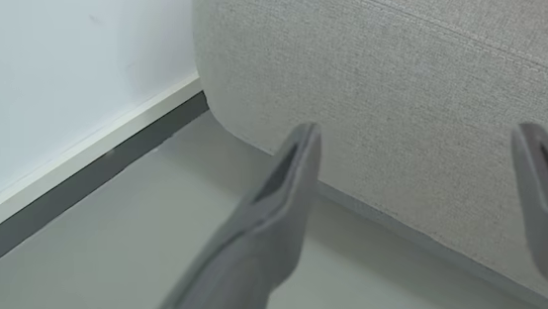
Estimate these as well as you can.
Query: Of the point at (360, 83) and the seat at (472, 42), which is a longer way from the camera?
Result: The point at (360, 83).
Query: Which one is deeper in the image, the point at (479, 41) or the point at (98, 15)?
Result: The point at (98, 15).
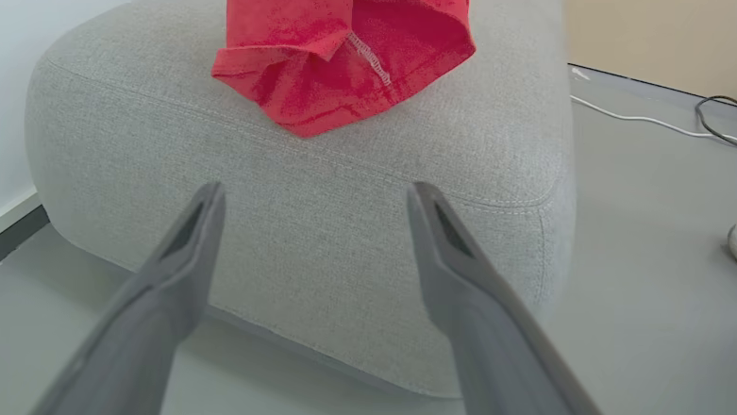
Query: Of the point at (635, 307) and the seat at (124, 87), which is a longer way from the camera?
Result: The point at (635, 307).
Query: Which one is deeper in the image, the point at (449, 320) or the point at (349, 7)?
Result: The point at (349, 7).
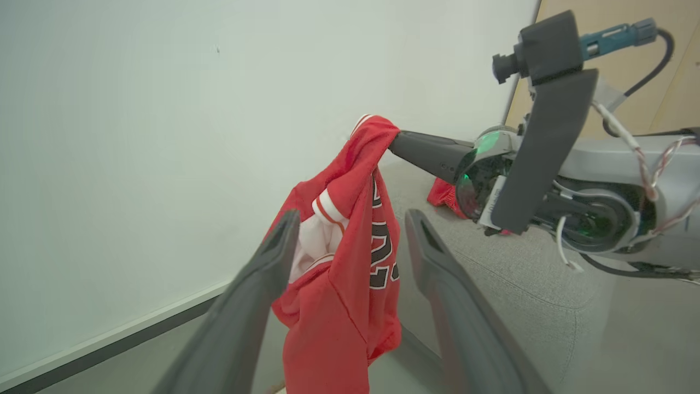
Query: Of the hanging jersey at (338, 306) and the point at (424, 83), which is a longer way from the camera?
Result: The point at (424, 83).
Query: Which one is deeper in the image, the point at (434, 31) or the point at (577, 189)?
Result: The point at (434, 31).
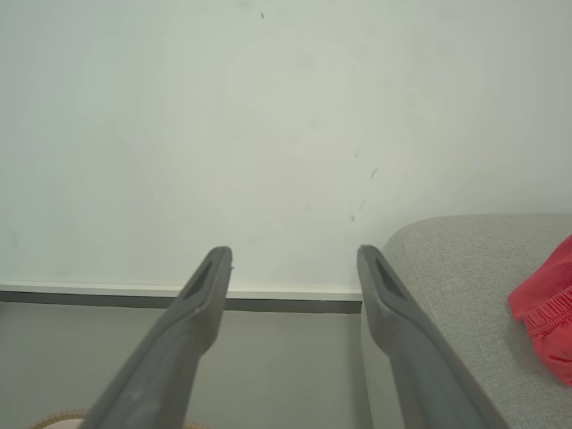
Query: Of the point at (417, 362) and the seat at (475, 281), which is a longer way from the camera?
Result: The seat at (475, 281).
Query: Which one is deeper in the image, the point at (98, 92) or the point at (566, 332)?
Result: The point at (98, 92).
